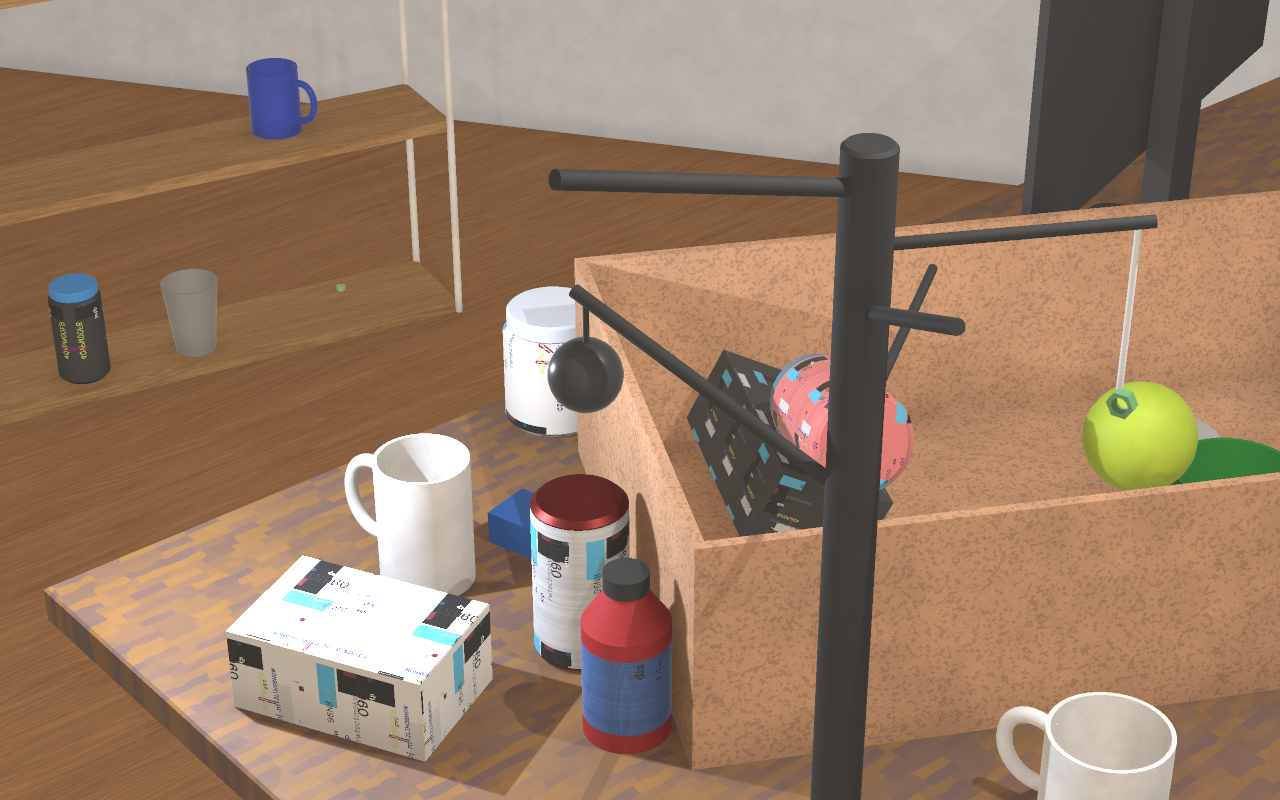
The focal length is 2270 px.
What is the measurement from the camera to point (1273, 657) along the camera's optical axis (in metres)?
1.512

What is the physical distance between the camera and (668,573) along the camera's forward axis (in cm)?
146.4

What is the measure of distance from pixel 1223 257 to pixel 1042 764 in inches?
23.74

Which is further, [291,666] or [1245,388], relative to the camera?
[1245,388]

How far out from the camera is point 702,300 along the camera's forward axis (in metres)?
1.741

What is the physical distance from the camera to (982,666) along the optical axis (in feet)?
4.800

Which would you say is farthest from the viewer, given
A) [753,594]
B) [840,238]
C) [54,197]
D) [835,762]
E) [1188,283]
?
[54,197]

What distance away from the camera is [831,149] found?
12.982ft

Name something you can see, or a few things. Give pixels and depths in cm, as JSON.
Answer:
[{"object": "ball", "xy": [585, 375], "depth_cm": 122.5}, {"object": "mug", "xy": [1097, 743], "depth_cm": 140.9}]

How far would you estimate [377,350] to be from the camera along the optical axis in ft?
11.127

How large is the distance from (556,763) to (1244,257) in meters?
0.737

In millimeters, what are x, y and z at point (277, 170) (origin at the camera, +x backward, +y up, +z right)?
(-3951, 399, -630)

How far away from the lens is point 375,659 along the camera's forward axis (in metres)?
1.453

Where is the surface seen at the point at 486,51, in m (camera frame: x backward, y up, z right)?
(-4.054, 0.622, -0.274)

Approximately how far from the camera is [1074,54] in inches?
69.41

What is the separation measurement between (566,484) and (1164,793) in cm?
43.8

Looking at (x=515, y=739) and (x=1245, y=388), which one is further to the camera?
(x=1245, y=388)

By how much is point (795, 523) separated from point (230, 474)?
5.337 feet
